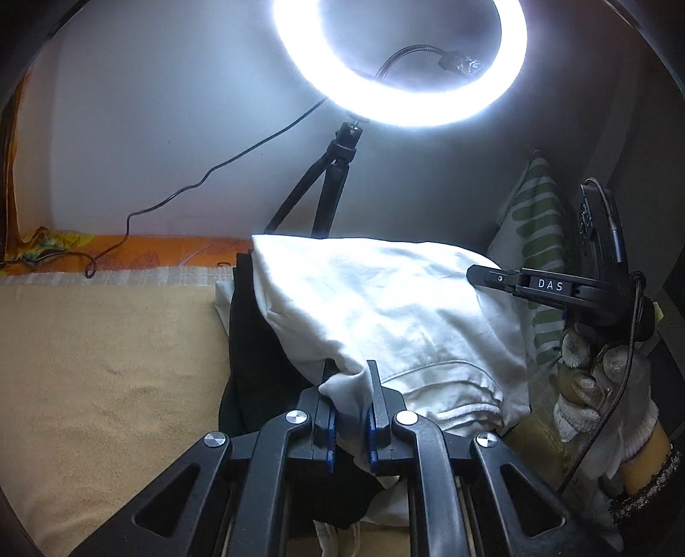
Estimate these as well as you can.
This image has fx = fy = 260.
Q1. How far does the camera sit from the white garment at <385, 309>? A rough figure will do. Answer in a sentence.
A1. That's 0.17m.

Q2. Estimate the distance that separates the white garment at <385, 309> and the spot at <503, 246>. A rough figure will do. Tell me briefly.
A2. Roughly 0.51m in a straight line.

Q3. Is the camera more than 0.65m away from the black tripod at <330, 189>? Return a boolean.
A3. False

Q4. camera to the spot at <475, 289> distance pls
A rough figure will do. Answer in a sentence.
A4. The depth is 0.21m.

